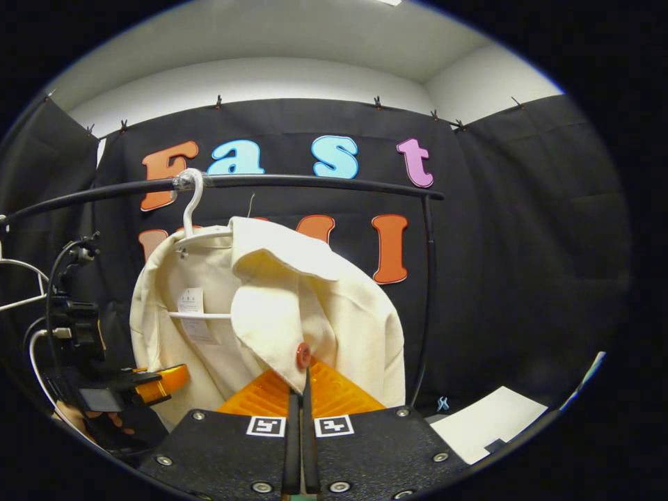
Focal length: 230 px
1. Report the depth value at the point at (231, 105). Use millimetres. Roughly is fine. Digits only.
783
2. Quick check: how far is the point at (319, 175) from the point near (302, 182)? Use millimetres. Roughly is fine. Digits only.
603
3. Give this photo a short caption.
Gripper holding a cream garment on a hanger
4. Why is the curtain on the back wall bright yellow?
It isn't yellow; it's black.
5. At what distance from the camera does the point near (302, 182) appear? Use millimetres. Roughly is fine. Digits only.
291
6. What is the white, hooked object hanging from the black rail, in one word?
Hanger
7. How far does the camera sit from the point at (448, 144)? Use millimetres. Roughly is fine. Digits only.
1010
